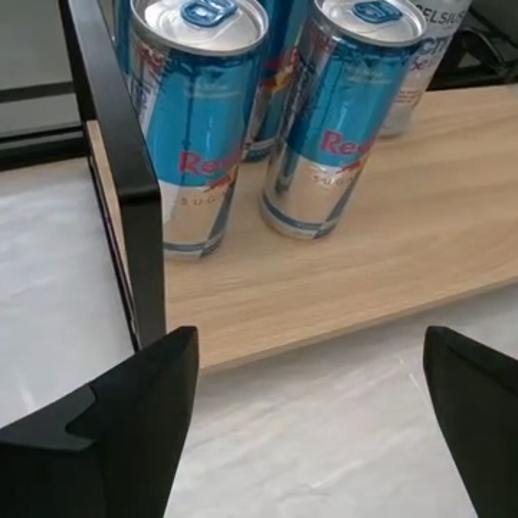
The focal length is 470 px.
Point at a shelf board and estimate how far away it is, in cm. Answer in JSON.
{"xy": [484, 209], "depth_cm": 34.0}
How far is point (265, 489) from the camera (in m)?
0.25
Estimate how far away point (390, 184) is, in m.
0.33
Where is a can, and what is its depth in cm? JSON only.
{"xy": [442, 30], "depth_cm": 29.0}
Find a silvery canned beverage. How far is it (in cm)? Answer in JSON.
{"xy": [359, 41], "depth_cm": 18.6}
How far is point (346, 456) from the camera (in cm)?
26.7
